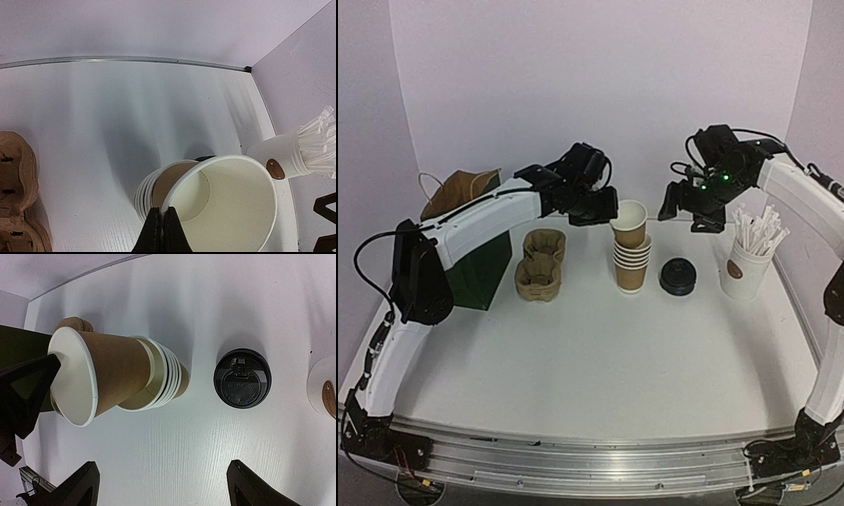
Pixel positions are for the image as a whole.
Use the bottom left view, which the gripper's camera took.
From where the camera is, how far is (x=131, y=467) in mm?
371

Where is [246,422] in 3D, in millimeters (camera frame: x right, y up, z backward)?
(144, -73, -287)

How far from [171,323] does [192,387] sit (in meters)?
0.13

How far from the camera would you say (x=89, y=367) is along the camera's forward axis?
116 mm

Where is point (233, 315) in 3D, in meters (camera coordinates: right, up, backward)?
(0.125, 0.118, -0.296)

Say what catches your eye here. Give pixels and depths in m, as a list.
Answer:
- cup (100,375): 0.122 m
- lid (242,379): 0.245 m

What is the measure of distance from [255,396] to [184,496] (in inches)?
9.95

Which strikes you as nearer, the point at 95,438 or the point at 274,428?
the point at 274,428

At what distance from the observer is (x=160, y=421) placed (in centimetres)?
34.6

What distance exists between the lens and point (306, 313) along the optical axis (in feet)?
0.80

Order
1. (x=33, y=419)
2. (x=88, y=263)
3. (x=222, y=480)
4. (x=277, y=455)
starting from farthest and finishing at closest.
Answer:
(x=88, y=263) > (x=222, y=480) > (x=277, y=455) > (x=33, y=419)

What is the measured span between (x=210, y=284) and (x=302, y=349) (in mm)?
210

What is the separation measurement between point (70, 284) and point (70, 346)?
0.48 meters

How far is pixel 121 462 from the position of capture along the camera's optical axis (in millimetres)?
380

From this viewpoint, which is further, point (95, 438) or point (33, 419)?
point (95, 438)

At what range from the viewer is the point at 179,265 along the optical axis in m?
0.33

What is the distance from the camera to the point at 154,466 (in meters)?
0.35

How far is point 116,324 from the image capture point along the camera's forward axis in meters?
0.39
